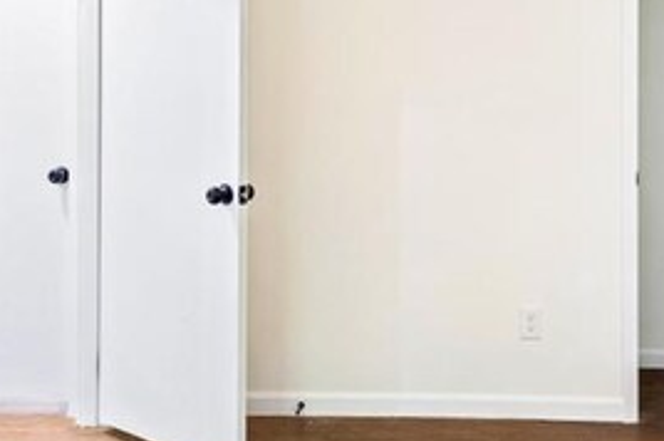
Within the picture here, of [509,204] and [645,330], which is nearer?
[509,204]

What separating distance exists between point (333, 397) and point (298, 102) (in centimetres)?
116

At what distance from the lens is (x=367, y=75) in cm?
298

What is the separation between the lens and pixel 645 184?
360cm

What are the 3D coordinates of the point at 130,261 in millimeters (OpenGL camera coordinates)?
(-692, -135, -2868)

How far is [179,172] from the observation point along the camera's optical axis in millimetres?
2695

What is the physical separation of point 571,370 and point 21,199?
7.53 feet

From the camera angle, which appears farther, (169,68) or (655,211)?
(655,211)

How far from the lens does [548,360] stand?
2946mm

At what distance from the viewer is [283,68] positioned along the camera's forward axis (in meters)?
3.04

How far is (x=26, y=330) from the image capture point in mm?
3355

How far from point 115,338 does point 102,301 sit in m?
0.14

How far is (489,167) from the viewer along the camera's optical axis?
2931 mm

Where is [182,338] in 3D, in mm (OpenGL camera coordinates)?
(-485, -386, -2725)

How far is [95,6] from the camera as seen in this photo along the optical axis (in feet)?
9.56

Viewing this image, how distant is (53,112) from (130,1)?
721mm

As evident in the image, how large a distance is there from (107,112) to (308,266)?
0.93 metres

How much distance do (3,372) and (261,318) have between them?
1081mm

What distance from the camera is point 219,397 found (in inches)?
103

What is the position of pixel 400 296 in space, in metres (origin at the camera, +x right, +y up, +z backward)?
(0.28, -0.29, -3.04)

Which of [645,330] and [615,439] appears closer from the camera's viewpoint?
[615,439]
